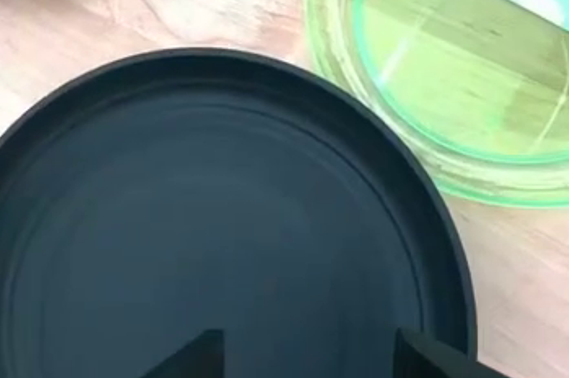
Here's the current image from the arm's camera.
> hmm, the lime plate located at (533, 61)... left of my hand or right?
Right
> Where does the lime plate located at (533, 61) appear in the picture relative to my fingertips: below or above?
Above
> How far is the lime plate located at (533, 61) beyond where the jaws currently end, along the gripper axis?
10.2 centimeters
